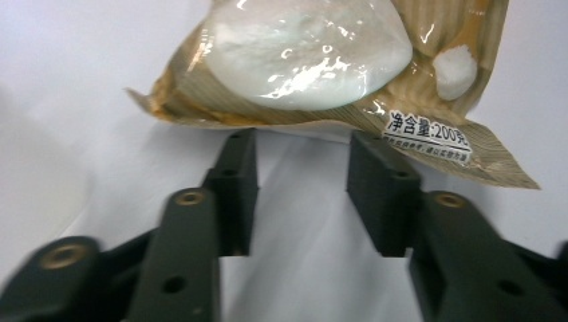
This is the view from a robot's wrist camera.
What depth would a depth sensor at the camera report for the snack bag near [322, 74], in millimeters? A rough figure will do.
About 109 mm

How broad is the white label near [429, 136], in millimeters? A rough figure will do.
About 13 mm

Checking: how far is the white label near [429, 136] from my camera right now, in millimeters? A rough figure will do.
About 105 mm

